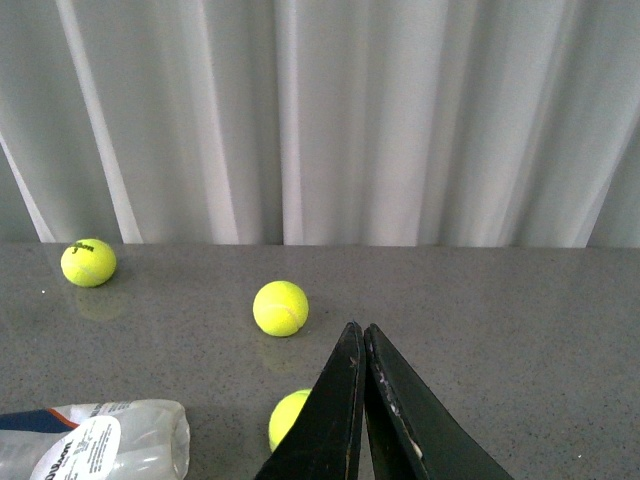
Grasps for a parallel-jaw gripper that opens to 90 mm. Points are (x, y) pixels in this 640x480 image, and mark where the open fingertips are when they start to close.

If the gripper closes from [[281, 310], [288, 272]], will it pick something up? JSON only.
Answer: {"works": false, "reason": "finger_hits_object"}

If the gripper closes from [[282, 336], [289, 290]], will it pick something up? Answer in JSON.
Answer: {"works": true}

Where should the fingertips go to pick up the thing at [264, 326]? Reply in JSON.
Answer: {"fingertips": [[254, 323], [309, 301]]}

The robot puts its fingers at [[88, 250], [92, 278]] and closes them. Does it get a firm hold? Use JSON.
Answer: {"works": true}

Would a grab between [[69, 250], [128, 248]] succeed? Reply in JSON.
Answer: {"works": false, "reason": "misses"}

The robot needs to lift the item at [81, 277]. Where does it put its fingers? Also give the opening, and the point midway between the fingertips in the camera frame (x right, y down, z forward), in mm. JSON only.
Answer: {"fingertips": [[60, 275], [117, 251]], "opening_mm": 83, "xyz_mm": [-334, 27, 574]}

